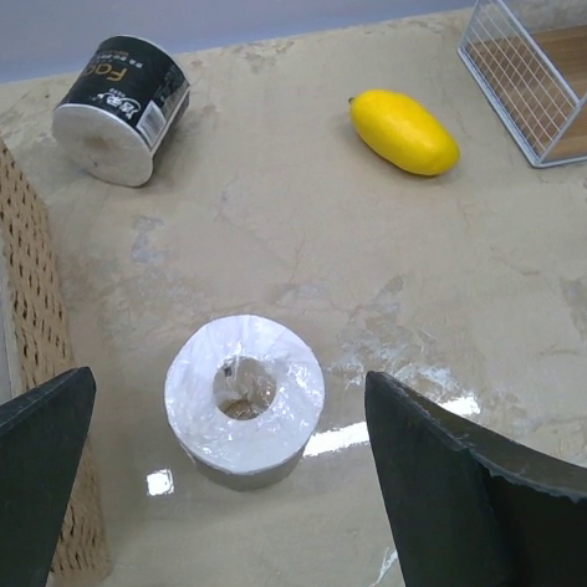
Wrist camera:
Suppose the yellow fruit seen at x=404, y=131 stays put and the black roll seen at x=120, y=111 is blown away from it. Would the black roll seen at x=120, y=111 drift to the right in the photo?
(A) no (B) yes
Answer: A
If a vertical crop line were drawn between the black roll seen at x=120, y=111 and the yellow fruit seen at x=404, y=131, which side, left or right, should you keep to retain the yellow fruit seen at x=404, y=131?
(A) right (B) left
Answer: A
